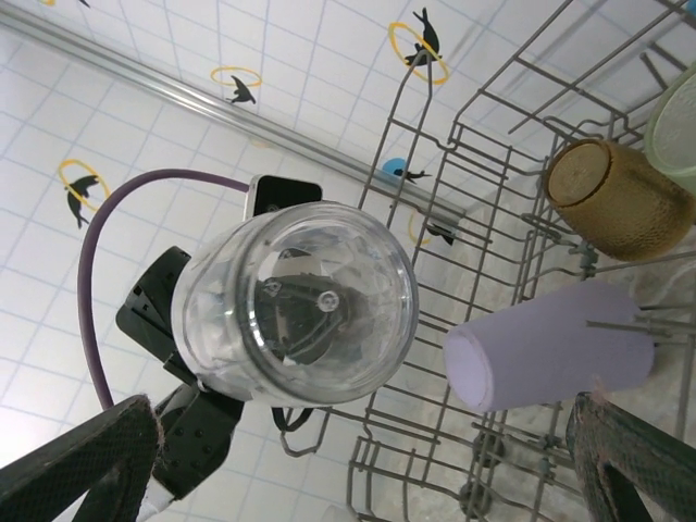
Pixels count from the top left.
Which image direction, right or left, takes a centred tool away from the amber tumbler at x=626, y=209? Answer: Left.
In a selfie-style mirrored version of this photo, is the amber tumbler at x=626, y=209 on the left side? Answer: Yes.
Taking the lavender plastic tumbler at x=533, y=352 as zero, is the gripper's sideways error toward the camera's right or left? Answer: Left.
